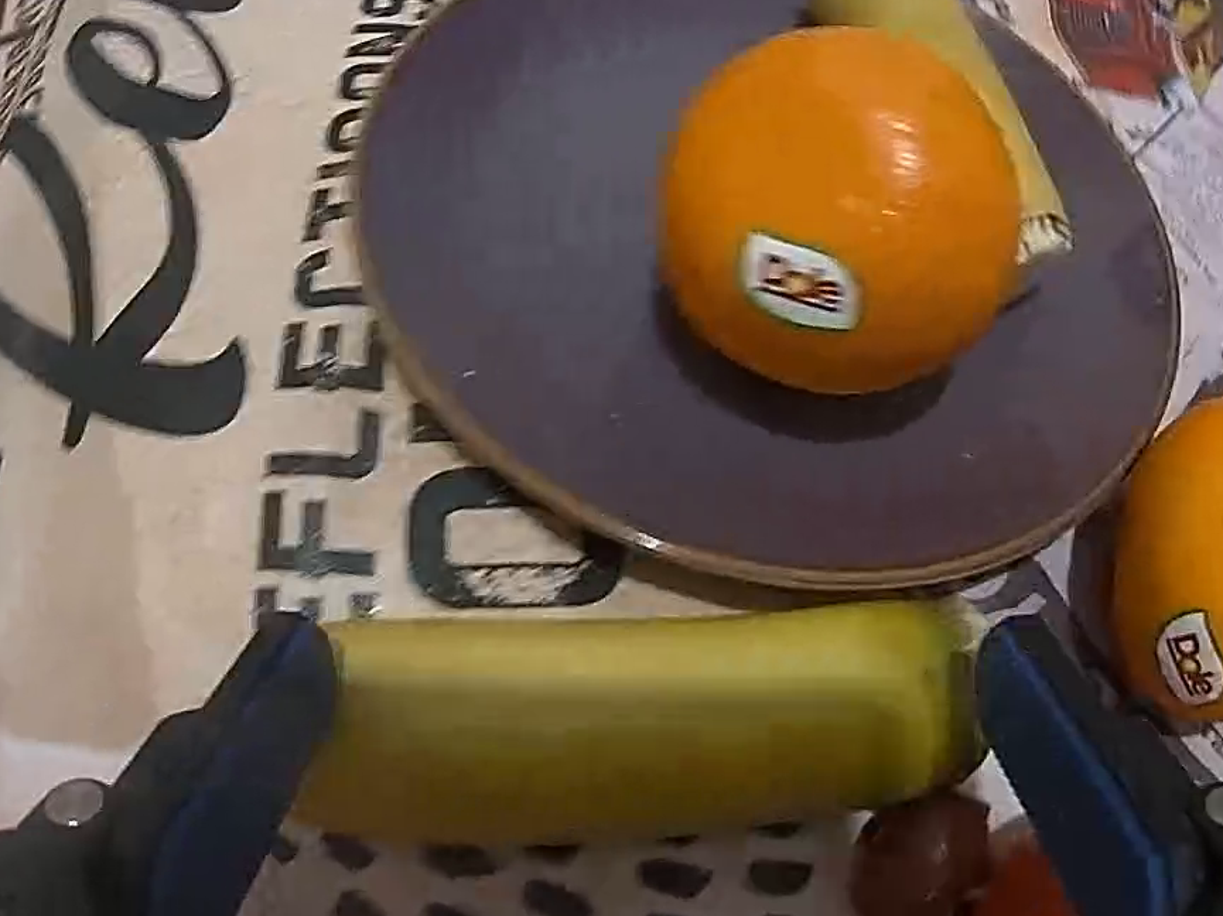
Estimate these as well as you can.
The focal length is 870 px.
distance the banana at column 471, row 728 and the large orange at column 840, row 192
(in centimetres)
Somewhere around 9.7cm.
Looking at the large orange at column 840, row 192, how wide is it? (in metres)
I'd say 0.062m.
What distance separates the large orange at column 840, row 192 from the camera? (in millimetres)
It's roughly 132mm from the lens.
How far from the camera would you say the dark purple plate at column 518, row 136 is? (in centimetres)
Looks like 19.4cm.
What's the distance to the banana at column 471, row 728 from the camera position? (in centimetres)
Its depth is about 11.4cm.
